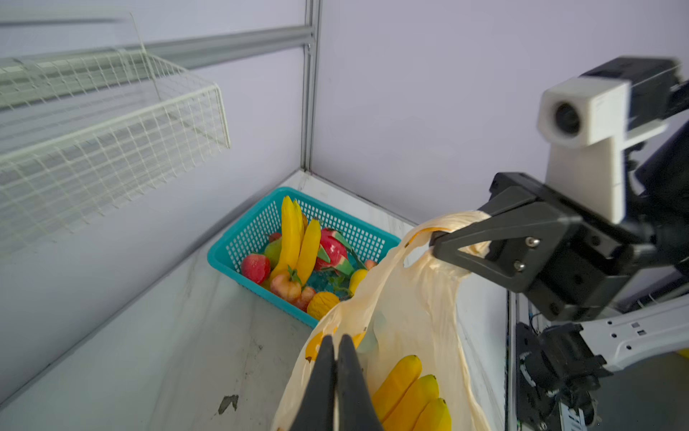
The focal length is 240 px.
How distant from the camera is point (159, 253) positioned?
51.9 centimetres

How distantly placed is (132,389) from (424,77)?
2.677ft

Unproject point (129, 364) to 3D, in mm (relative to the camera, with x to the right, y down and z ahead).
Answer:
(-360, 245, 417)

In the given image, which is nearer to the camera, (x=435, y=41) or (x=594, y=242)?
(x=594, y=242)

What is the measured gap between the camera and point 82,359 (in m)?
0.41

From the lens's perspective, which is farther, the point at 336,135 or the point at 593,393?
the point at 336,135

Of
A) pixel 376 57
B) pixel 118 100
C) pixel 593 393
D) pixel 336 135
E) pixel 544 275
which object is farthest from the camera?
pixel 336 135

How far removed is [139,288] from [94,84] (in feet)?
1.24

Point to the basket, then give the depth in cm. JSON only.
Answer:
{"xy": [239, 239], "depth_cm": 52.5}

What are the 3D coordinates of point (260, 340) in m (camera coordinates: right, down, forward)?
(-0.153, 0.233, 0.472)

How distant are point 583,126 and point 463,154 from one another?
54.8cm

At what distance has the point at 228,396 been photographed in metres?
0.41

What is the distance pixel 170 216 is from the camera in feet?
1.67

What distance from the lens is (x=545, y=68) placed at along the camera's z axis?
48.0 cm

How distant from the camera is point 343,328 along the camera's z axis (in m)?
0.16

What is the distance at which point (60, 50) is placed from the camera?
0.918ft

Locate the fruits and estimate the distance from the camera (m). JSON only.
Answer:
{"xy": [298, 246], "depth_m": 0.496}

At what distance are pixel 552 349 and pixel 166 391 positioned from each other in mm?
660

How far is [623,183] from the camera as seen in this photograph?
0.472 feet
